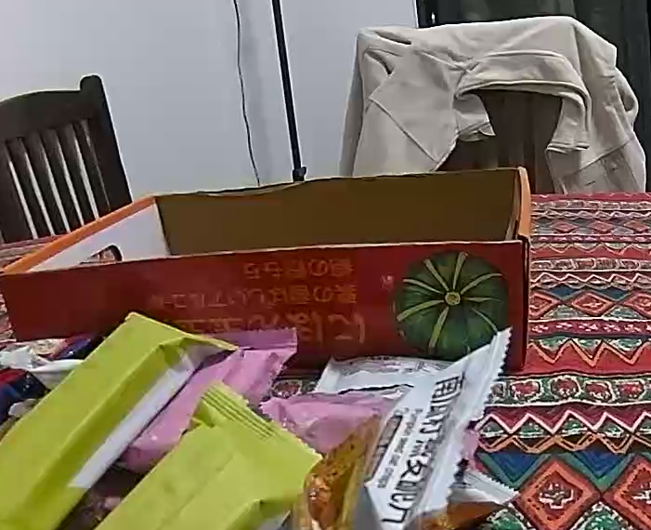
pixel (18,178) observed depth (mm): 1086
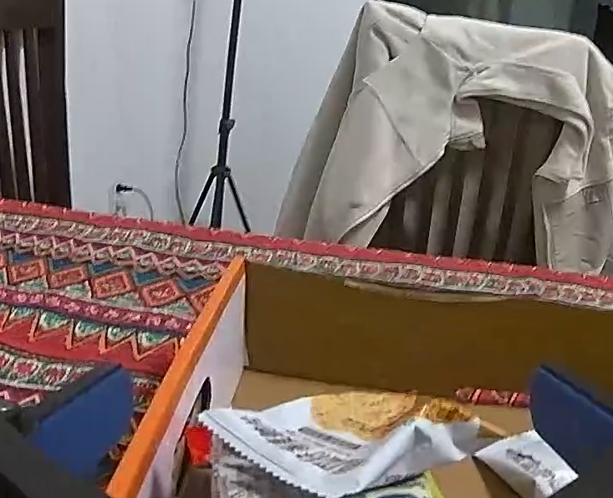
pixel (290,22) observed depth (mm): 1642
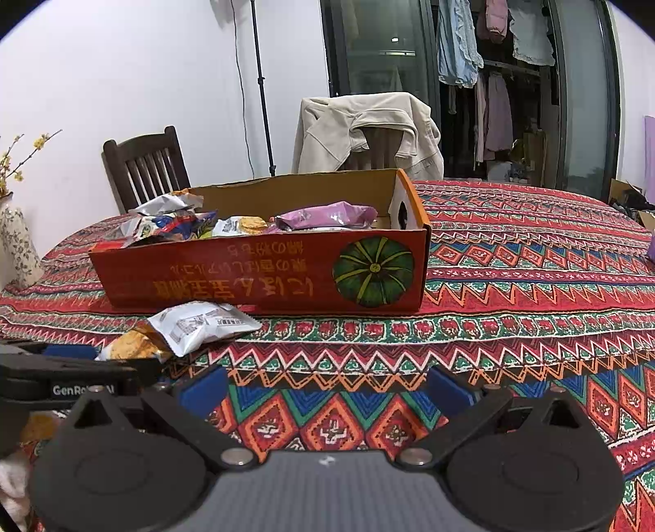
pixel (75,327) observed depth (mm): 254
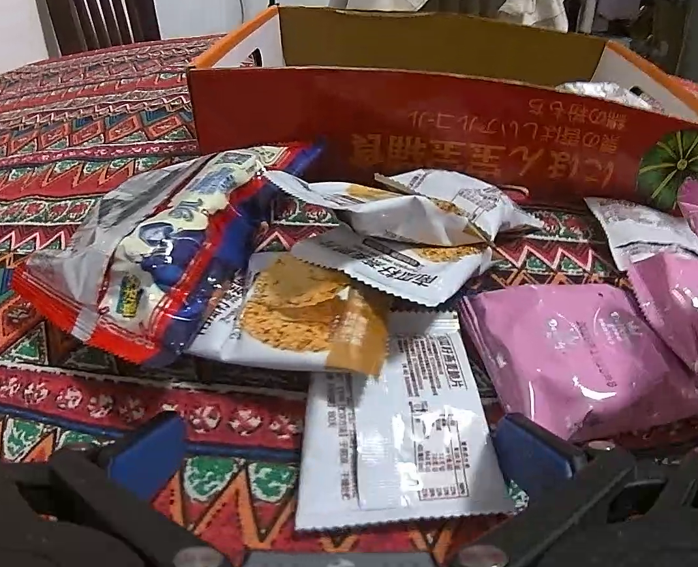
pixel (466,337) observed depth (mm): 184
